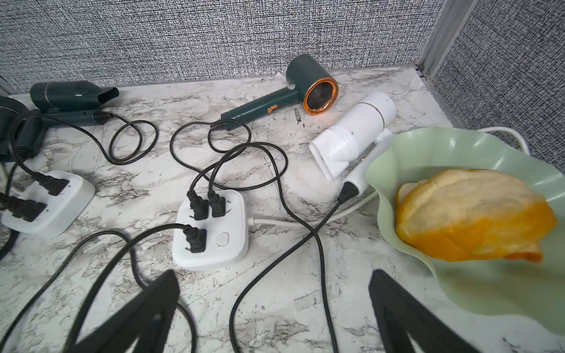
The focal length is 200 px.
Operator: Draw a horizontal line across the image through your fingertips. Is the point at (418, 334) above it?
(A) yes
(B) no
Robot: (B)
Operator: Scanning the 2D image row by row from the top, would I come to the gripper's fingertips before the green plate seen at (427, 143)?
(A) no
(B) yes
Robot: (A)
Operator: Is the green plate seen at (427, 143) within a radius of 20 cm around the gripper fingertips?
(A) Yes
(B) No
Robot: (B)
